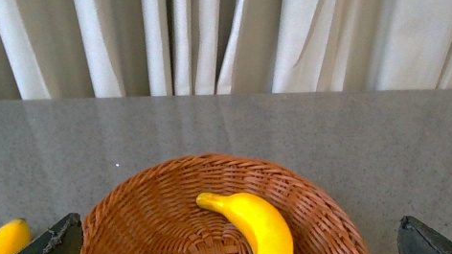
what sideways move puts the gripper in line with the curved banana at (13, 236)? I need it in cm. Left: 19.3cm.
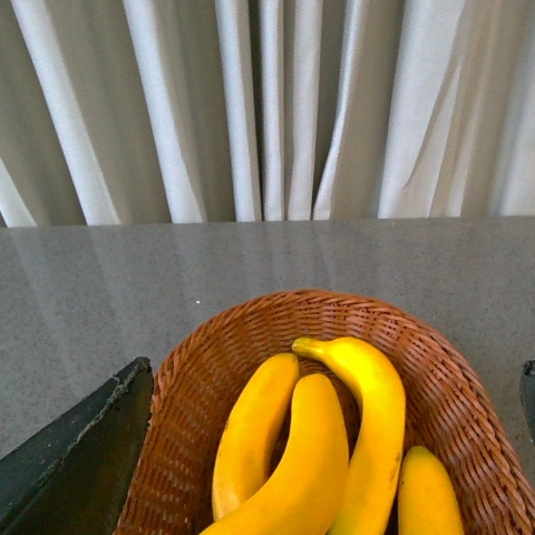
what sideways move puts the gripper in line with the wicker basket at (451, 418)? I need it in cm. Right: 9.8cm.
